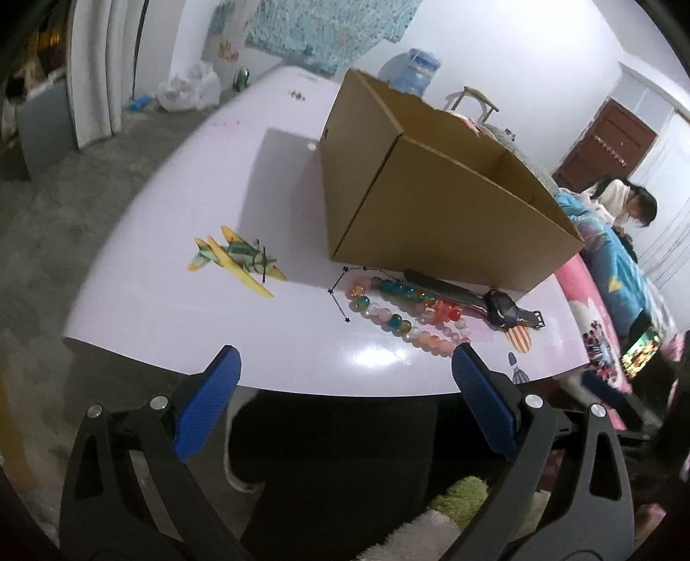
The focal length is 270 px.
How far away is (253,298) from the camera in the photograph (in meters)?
0.16

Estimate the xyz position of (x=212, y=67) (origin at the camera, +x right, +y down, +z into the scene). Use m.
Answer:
(-0.885, -1.364, 1.167)

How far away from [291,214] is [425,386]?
0.18m

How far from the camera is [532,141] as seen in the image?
2.00 m

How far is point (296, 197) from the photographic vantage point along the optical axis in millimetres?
236

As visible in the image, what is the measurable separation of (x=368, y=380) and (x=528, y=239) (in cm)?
19.3

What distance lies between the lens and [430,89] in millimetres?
1696

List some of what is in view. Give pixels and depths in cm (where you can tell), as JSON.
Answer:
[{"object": "person", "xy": [625, 202]}, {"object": "airplane sticker", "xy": [237, 258], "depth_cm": 17.5}, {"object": "dark wristwatch", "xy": [500, 304], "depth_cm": 24.5}, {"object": "open cardboard box", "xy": [431, 202], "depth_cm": 16.6}, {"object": "pale pink table", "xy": [181, 258], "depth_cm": 15.6}, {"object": "thin black star chain", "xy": [330, 291]}]

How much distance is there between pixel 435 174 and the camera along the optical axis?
147 millimetres

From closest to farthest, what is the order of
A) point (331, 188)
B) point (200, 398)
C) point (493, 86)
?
point (200, 398)
point (331, 188)
point (493, 86)

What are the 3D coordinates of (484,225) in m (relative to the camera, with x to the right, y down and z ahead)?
(0.108, -0.039, 0.187)

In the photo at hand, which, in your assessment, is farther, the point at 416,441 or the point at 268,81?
the point at 268,81

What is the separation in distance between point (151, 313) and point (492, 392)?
176mm

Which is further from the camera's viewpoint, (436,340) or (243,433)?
(436,340)

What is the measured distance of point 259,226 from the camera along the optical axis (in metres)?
0.20

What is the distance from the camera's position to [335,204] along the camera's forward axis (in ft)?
0.71

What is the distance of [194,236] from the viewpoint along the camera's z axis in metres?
0.17

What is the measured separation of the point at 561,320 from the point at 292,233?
1.275 feet
